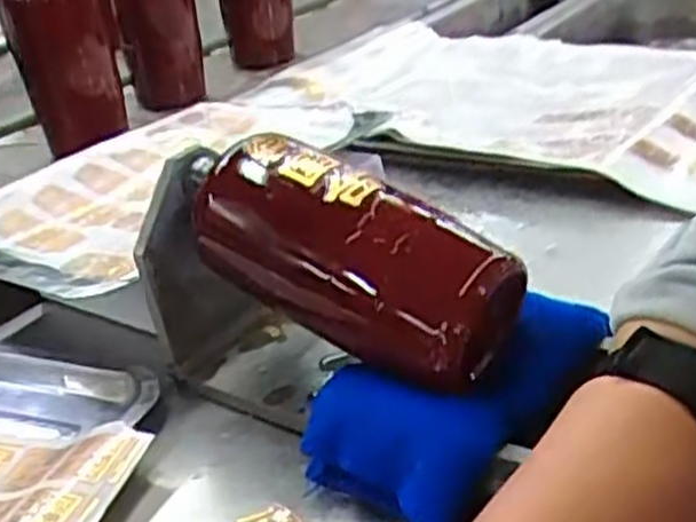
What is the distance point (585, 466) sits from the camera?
30.0 cm

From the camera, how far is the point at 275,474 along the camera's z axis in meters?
0.45

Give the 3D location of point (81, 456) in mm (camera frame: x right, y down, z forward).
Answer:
(-139, 102, 459)

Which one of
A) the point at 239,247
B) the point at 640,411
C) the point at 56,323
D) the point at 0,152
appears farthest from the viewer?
the point at 0,152

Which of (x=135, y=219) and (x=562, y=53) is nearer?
(x=135, y=219)

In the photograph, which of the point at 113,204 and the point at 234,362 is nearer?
the point at 234,362

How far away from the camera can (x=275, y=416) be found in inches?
18.74

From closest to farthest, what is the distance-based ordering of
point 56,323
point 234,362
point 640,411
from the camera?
point 640,411 < point 234,362 < point 56,323

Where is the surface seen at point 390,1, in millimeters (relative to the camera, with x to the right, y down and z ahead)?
(74, -448, 1512)

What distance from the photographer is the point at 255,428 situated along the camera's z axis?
0.48 m

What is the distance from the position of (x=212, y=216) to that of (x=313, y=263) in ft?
0.25

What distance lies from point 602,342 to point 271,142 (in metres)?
0.20

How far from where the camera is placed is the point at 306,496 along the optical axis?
429mm

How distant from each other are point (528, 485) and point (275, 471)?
181mm

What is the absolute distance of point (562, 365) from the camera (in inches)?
16.38

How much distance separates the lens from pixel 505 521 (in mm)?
287

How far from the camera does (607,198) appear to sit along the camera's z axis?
661 millimetres

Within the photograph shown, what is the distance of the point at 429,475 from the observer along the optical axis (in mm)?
380

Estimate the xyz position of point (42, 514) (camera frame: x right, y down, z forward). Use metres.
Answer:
(-0.146, 0.121, 0.420)

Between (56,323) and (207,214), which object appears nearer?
(207,214)

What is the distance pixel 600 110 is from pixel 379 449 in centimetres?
49.6

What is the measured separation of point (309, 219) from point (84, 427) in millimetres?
192
